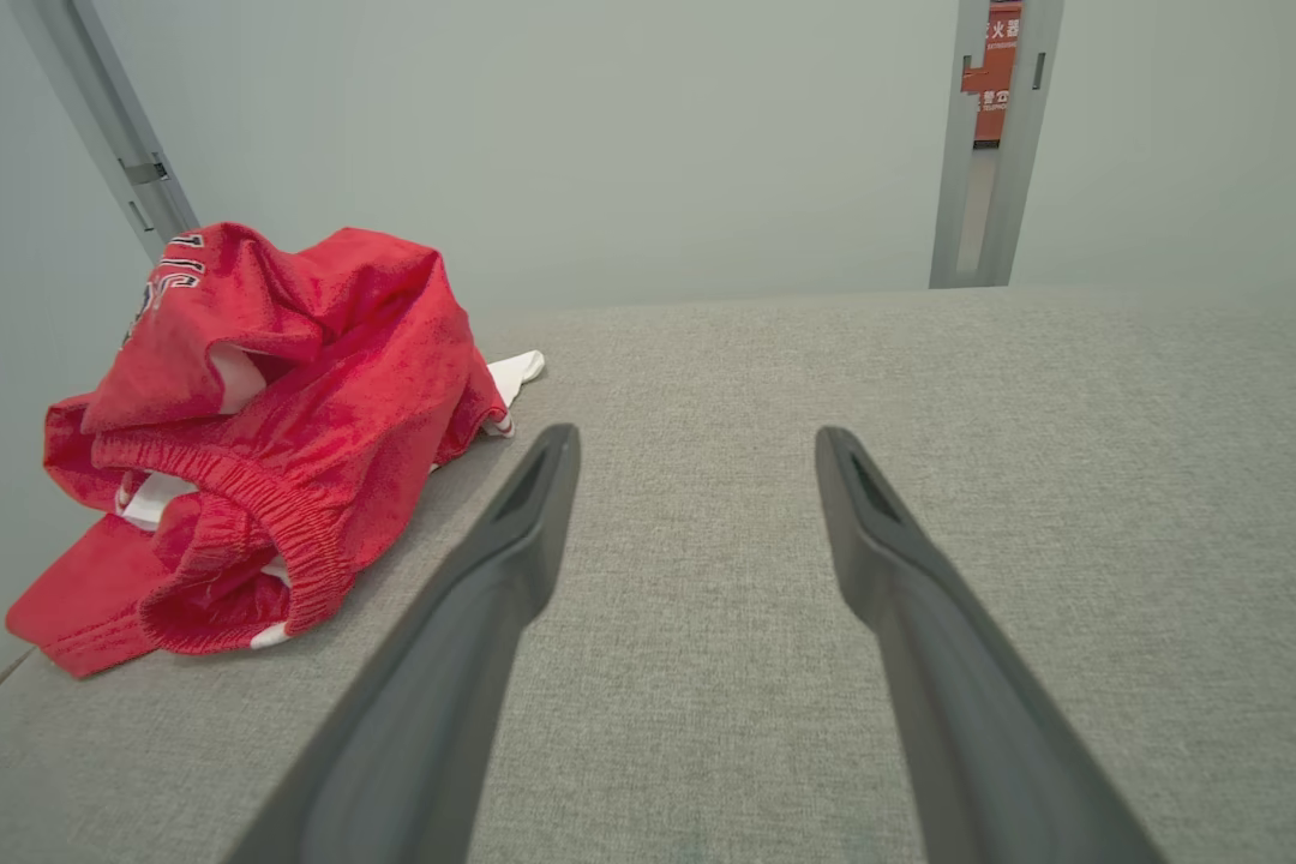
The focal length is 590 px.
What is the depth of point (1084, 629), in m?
0.192
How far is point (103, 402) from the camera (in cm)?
23.2
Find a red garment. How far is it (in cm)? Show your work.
Position in the image: (262, 433)
Endpoints: (122, 345), (360, 573)
Size in the image = √((360 - 122)² + (573 - 345)²) = 330 px
Real size ≈ 13.4 cm
Depth = focal length · real size / size in the image = 590 · 13.4 / 330 = 24.0 cm
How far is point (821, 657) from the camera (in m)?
0.198
